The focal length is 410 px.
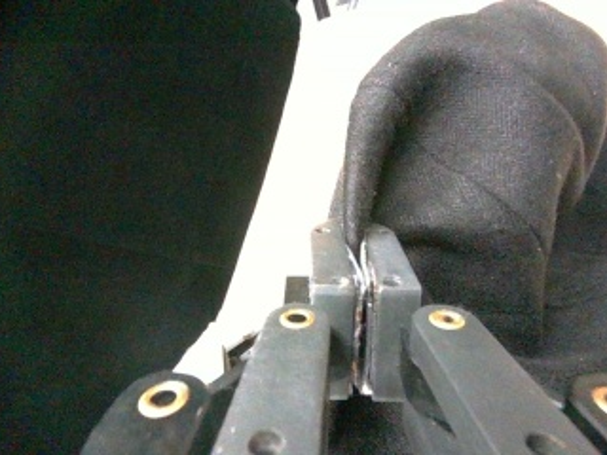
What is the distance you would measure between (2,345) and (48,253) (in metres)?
0.28

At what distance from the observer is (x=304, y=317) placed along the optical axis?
0.08 meters

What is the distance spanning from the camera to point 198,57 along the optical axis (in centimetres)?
121.5

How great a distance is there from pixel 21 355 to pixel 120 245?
0.39 m

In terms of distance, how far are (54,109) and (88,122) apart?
81 millimetres

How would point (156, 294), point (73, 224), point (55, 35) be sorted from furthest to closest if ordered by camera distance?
point (156, 294) → point (73, 224) → point (55, 35)

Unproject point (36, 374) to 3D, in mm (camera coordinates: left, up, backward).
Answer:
(764, -422, -1192)

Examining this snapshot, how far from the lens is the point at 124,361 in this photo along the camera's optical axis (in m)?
1.34

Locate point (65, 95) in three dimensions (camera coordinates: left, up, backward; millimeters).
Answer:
(597, 331, -1040)

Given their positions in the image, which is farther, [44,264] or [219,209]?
[219,209]

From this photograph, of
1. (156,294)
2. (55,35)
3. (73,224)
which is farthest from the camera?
(156,294)

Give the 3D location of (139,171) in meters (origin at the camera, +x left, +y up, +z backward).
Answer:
(0.474, 0.162, -1.202)

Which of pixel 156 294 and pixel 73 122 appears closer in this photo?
pixel 73 122

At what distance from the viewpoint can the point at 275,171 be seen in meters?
0.81

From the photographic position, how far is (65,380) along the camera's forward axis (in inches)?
49.04

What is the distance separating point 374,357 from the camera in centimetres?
8.3

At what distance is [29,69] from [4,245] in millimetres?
440

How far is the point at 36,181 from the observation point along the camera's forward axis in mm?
1054

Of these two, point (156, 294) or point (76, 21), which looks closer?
point (76, 21)

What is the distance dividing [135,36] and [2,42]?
0.30 metres

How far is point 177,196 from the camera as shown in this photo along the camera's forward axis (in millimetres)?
1294

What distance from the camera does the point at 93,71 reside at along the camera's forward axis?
1064 mm

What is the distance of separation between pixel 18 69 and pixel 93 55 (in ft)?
0.56
